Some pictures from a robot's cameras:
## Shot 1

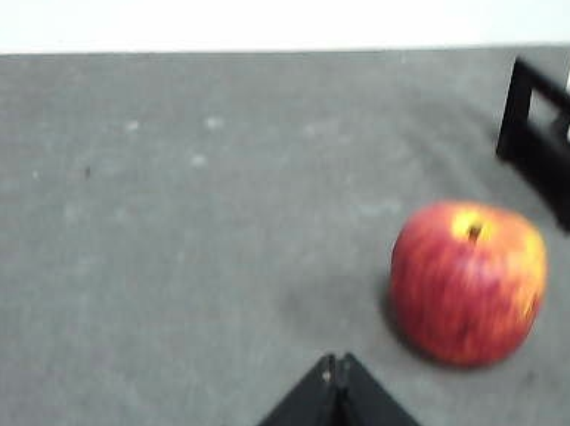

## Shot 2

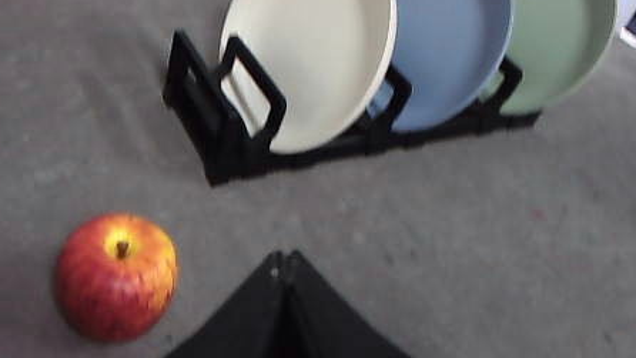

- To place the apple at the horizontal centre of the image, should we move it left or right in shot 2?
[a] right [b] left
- a
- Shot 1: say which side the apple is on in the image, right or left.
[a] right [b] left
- a
